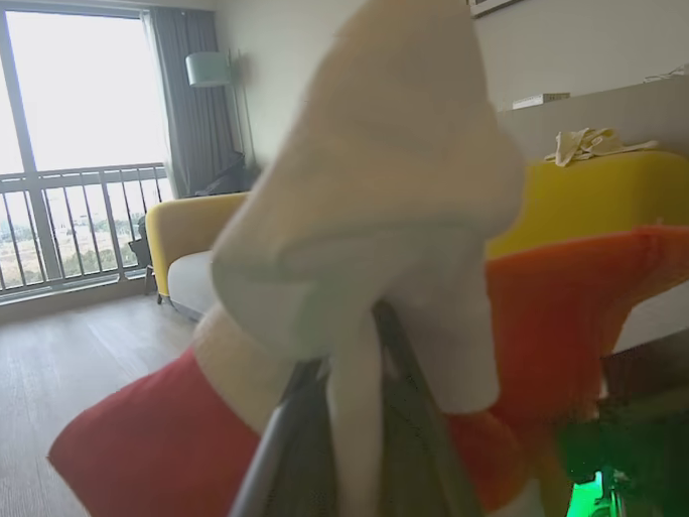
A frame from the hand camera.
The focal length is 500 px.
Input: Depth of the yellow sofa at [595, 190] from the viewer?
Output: 1.29 metres
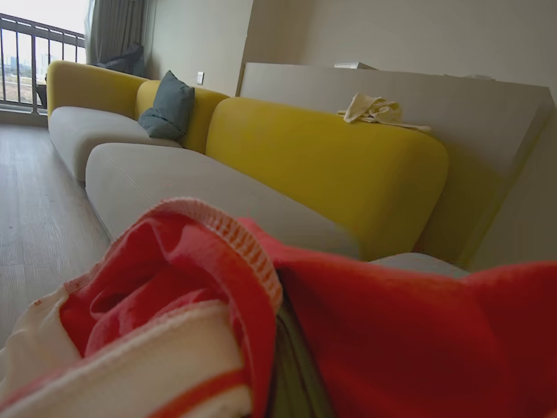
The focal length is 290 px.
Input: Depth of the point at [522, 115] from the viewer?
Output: 0.85 metres
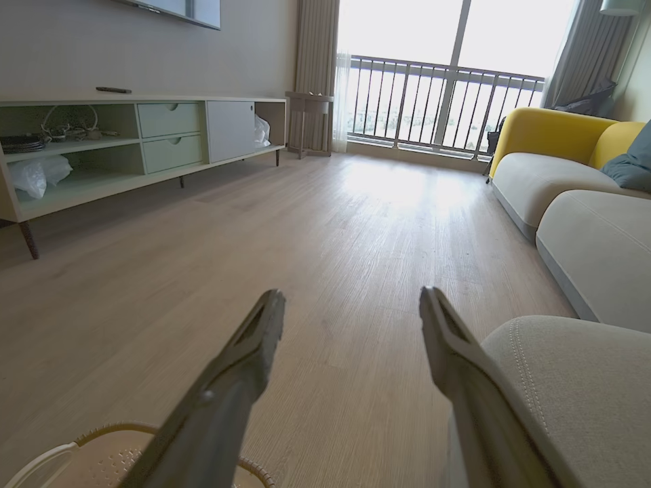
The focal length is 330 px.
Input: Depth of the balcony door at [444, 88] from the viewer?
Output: 3.19 metres
